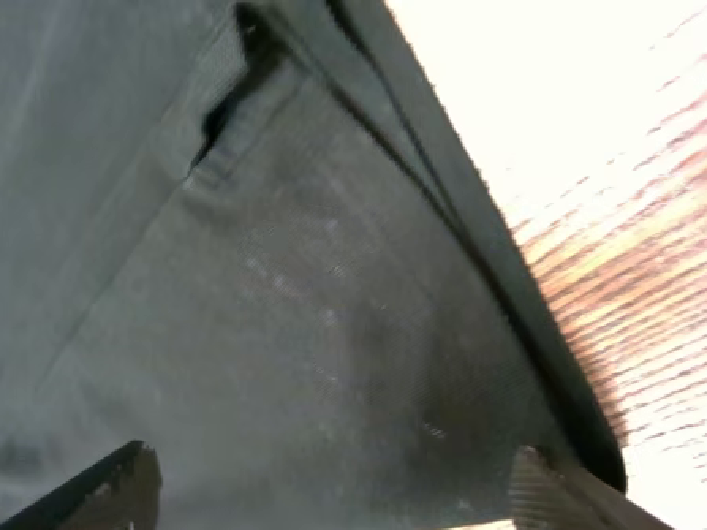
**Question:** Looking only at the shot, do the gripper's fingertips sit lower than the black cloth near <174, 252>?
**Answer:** Yes.

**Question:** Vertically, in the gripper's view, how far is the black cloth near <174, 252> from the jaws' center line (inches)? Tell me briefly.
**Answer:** You need 0.3 inches up.

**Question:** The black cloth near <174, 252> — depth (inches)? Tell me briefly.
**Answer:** It's 7.0 inches away.

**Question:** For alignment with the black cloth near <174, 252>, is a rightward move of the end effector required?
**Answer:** No.

